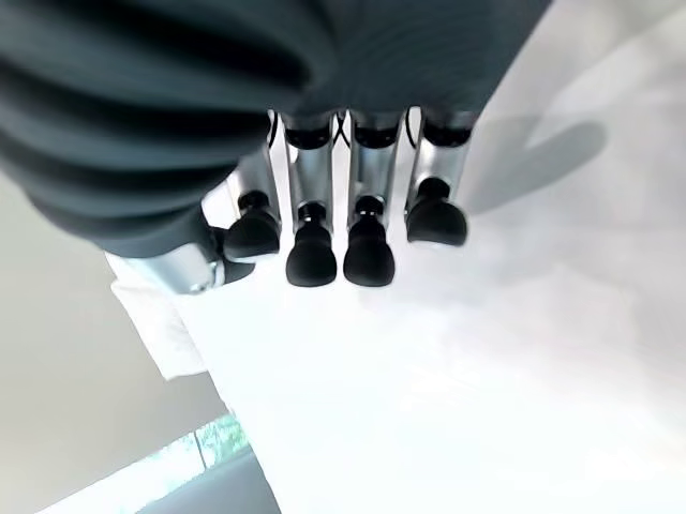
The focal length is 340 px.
Tell me how far into the scene the point at (322, 349) sits, measured from the camera.
=> I'd estimate 322 mm.
Need depth of the point at (641, 26) from the camera.
=> I'd estimate 122 mm.
How far is the point at (586, 278) to the point at (323, 74)?
=> About 161 mm, straight-line.
Am I right that the point at (334, 334) is closer to the camera than the point at (159, 223), or not?
=> no
How far is the point at (554, 26) from where the picture was taken?
=> Its depth is about 140 mm.
